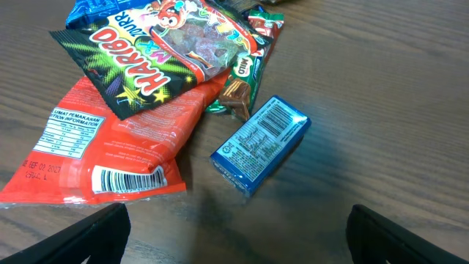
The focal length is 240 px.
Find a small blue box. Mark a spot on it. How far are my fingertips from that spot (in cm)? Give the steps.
Where the fingertips would meet: pixel (233, 216), depth ≈ 9.5 cm
Small blue box: pixel (246, 158), depth ≈ 16.9 cm
Forward = object depth − fingertip depth = 16.9 − 9.5 = 7.4 cm
Right of the fingertips ≈ 0.8 cm
Down from the fingertips ≈ -1.5 cm
Distance = √(forward² + right² + down²) = √(7.4² + 0.8² + (-1.5)²) = 7.6 cm
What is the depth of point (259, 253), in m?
0.161
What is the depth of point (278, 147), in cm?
17.4
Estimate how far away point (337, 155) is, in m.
0.197
